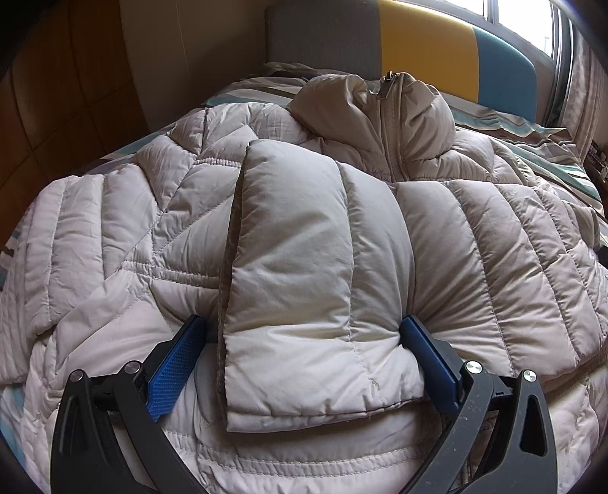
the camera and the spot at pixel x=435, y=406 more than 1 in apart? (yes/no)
yes
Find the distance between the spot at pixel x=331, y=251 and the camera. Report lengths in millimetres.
It's 84 mm away.
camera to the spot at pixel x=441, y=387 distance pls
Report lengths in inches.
Roughly 2.5 in.
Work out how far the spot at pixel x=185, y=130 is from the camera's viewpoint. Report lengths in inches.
It's 5.8 in away.
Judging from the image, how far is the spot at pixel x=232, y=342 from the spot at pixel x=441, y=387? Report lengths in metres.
They're about 0.073 m apart.
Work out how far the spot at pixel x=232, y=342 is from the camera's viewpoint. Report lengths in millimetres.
Looks like 68 mm.
